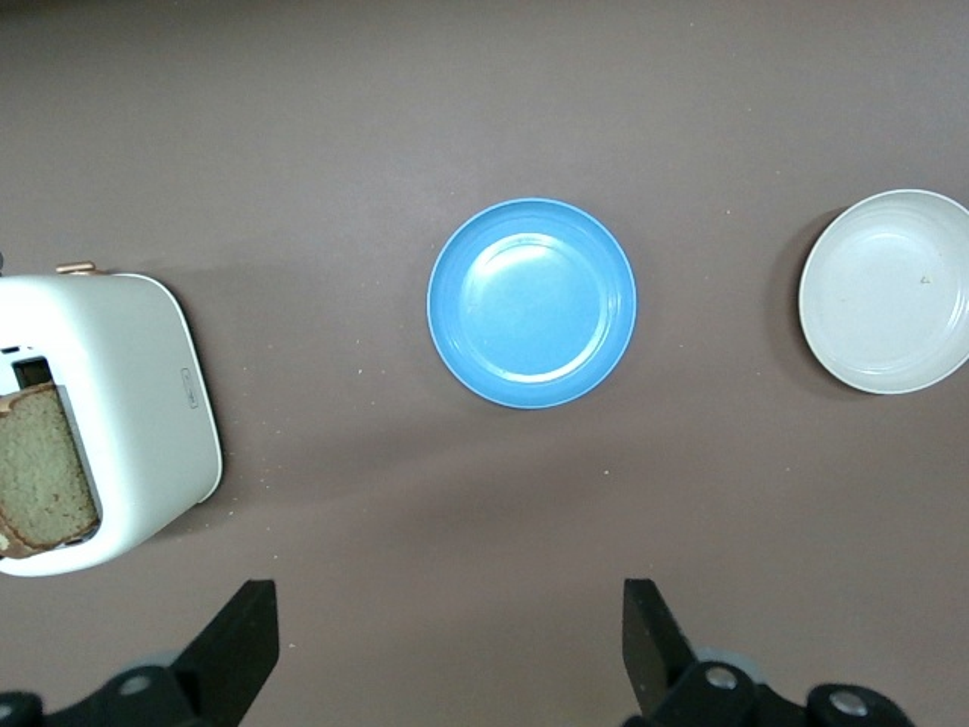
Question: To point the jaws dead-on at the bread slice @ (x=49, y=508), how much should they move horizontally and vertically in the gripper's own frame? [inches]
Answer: Left by 11.5 in, down by 2.1 in.

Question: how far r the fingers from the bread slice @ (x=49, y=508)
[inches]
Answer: Approximately 14.9 in.

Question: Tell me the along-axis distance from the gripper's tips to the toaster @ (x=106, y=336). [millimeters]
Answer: Approximately 278 mm.

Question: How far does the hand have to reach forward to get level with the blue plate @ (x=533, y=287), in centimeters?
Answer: Approximately 41.4 cm.

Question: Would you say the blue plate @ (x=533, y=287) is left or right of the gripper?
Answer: Right.

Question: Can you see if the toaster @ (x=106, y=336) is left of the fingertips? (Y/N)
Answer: Y.

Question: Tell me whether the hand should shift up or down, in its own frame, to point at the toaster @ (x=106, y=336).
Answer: Up.

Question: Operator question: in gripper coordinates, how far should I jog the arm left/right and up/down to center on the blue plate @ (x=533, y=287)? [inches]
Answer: Right by 2.1 in, up by 4.2 in.

